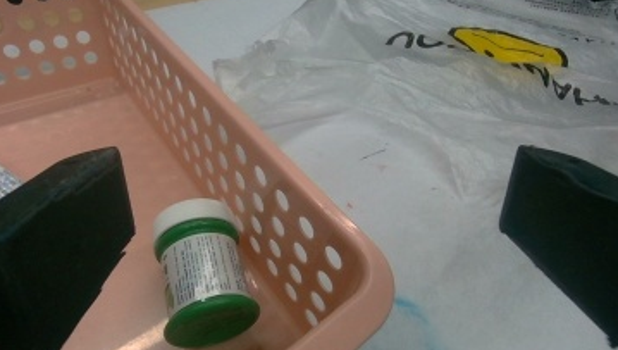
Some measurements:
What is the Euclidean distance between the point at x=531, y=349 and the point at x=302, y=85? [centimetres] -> 23.8
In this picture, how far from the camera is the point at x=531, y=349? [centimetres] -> 18.3
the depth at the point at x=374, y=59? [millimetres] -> 356
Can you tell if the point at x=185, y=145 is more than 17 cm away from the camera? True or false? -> True.
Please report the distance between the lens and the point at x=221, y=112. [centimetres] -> 15.7
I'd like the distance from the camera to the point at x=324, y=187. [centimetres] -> 24.2
